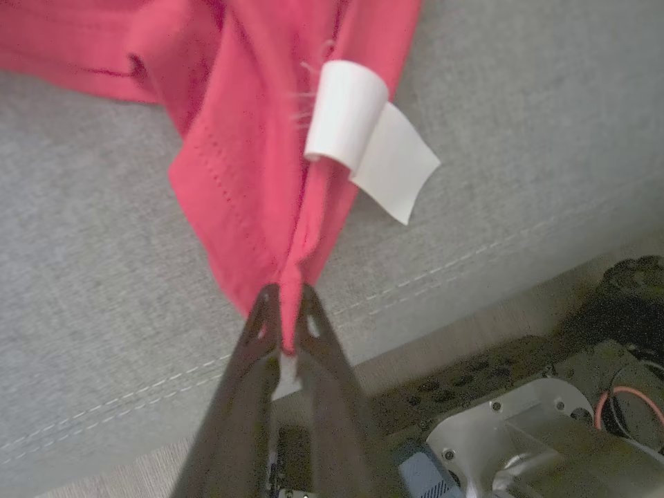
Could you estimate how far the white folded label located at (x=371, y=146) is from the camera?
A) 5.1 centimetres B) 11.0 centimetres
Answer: B
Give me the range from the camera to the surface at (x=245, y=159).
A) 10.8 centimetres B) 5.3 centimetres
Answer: A
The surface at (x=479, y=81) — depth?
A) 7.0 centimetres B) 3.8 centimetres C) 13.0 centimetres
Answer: C
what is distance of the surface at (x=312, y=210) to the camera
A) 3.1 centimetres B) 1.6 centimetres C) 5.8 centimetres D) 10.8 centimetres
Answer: D
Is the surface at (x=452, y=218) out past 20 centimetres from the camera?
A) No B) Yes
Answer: A
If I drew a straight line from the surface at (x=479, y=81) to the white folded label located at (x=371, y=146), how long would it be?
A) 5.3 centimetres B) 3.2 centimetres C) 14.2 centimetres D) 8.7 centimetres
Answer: A
